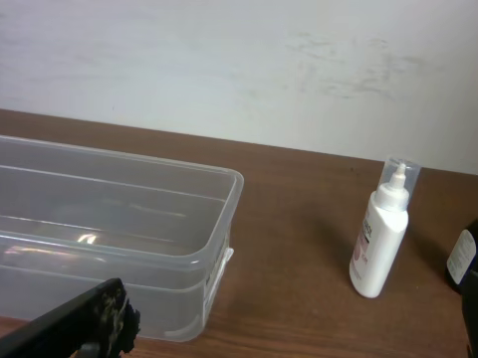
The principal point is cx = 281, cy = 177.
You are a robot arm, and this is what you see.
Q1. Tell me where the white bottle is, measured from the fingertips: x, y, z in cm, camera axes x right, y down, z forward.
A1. [9.0, 0.5, 18.5]

